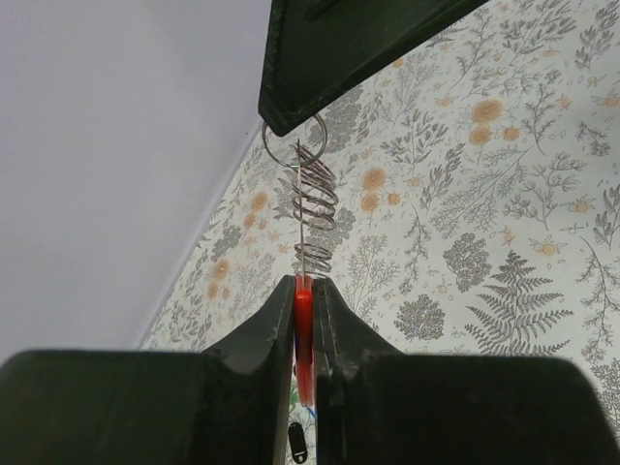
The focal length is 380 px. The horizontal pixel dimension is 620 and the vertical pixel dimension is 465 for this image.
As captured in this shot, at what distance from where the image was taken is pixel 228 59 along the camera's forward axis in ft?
2.481

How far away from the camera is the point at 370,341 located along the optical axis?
83 mm

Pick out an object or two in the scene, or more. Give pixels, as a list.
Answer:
- keyring (293, 144)
- springy wire coil (315, 218)
- red tag (302, 330)

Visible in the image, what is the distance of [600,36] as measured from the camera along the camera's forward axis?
0.472 meters

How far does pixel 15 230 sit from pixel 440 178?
641 mm

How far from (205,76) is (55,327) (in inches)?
21.16

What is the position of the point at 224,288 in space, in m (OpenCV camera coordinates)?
(-0.158, 0.090, 0.676)

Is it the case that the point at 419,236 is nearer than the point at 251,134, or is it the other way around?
the point at 419,236

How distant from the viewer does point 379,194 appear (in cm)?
56.7

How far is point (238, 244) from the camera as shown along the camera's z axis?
70.1 centimetres

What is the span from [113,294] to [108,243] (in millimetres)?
101

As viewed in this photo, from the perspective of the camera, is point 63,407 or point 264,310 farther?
point 264,310

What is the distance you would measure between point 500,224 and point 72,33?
667mm

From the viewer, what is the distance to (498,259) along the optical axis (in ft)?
1.426

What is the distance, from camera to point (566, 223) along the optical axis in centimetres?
40.9

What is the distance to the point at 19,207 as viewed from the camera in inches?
22.45

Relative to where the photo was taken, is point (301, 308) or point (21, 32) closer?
point (301, 308)

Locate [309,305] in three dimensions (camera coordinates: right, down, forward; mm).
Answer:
(-1, 21, 118)
